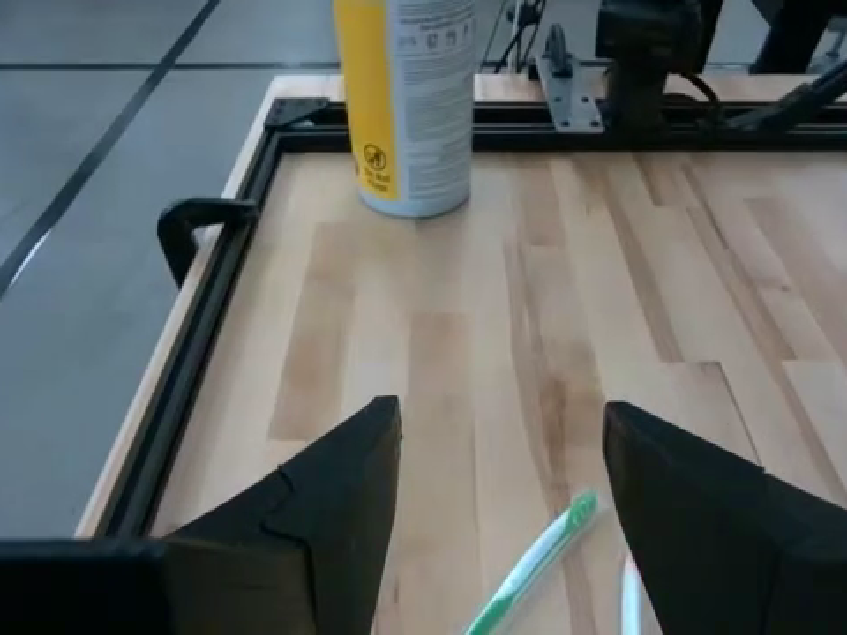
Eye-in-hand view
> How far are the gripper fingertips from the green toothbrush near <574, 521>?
23.5 centimetres
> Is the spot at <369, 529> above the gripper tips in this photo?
no
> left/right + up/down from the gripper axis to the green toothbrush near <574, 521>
5.8 centimetres to the right, 15.7 centimetres down
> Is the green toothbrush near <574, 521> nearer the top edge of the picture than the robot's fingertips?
no
